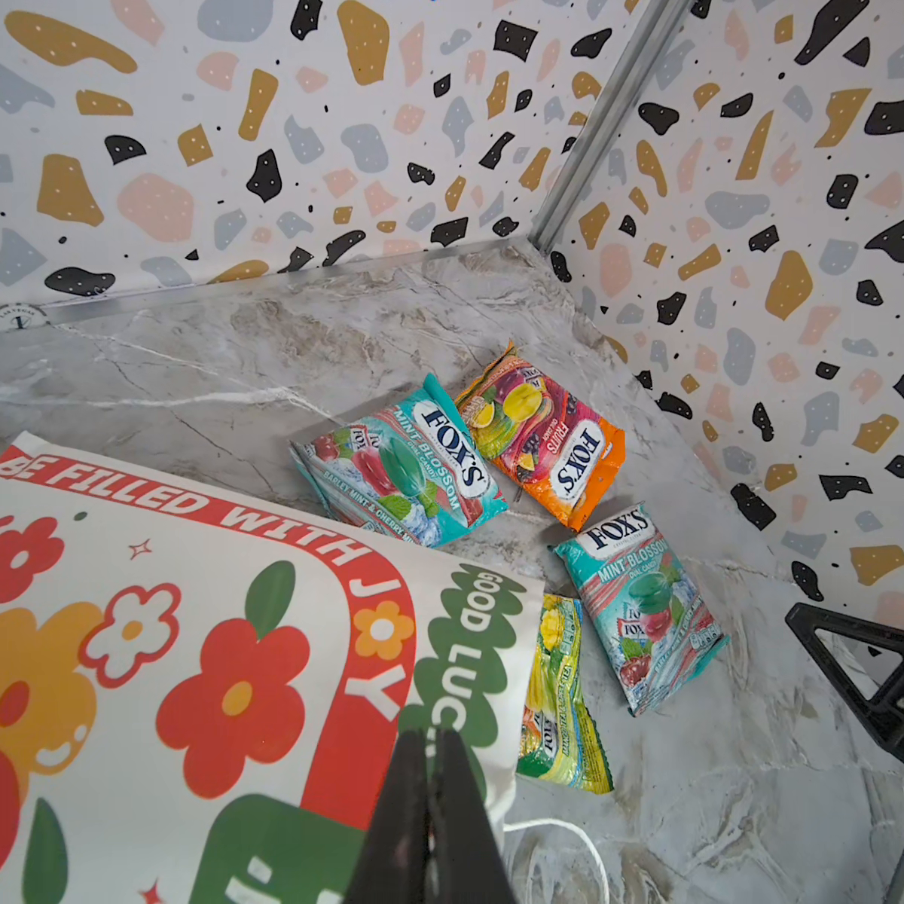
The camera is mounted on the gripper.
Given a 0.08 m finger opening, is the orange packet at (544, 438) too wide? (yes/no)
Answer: Yes
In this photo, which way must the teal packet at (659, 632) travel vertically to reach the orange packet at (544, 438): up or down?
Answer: Up
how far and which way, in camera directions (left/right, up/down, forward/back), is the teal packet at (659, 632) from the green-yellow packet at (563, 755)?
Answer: 0.102 m right, 0.056 m up, 0.082 m forward
